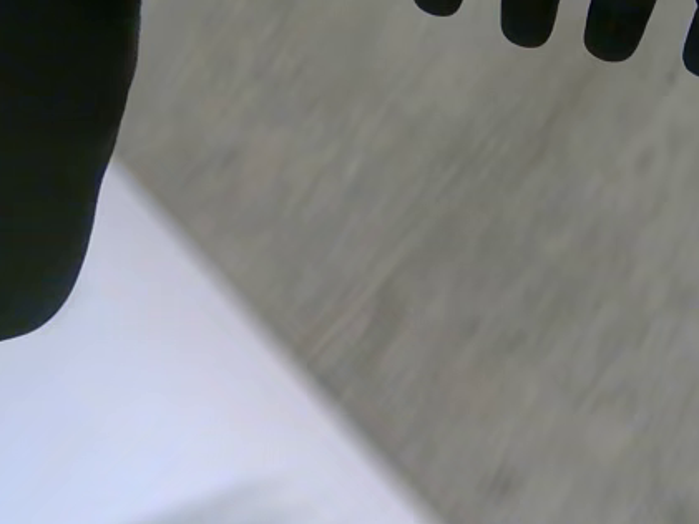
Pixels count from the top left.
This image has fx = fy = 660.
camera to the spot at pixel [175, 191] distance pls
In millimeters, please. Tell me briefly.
From where the picture was taken, the spot at pixel [175, 191] is about 725 mm away.
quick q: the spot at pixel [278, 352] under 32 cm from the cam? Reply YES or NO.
NO
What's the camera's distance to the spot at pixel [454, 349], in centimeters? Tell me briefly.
The spot at pixel [454, 349] sits 58.0 cm from the camera.
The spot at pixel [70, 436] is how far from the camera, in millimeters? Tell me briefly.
The spot at pixel [70, 436] is at a depth of 358 mm.
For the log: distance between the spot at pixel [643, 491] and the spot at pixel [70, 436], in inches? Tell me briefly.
Going straight from the spot at pixel [643, 491] to the spot at pixel [70, 436] covers 16.6 in.
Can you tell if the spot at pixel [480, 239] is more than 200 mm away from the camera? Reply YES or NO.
YES
